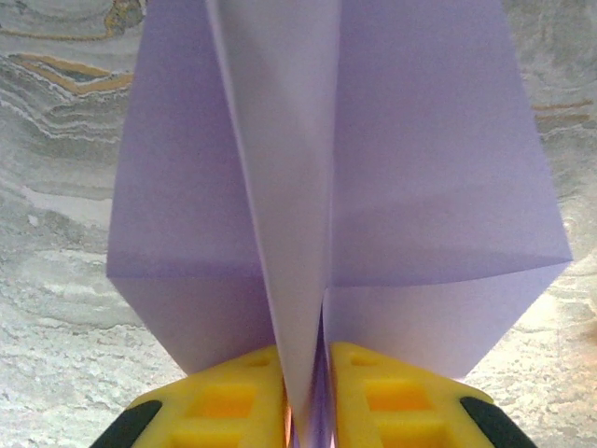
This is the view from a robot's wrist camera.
Q1. distance from the paper plane near (x=429, y=168) to the marble table near (x=56, y=281)?
A. 10.6 cm B. 36.8 cm C. 5.7 cm D. 19.8 cm
A1. A.

Q2. Compute the depth of the marble table near (x=56, y=281) in camera coordinates.
A. 16.1 cm B. 25.6 cm C. 10.1 cm D. 6.3 cm
A2. C.

Q3. Estimate depth: point (x=396, y=224).
A. 2.5 cm B. 4.9 cm C. 1.2 cm D. 9.9 cm
A3. D.

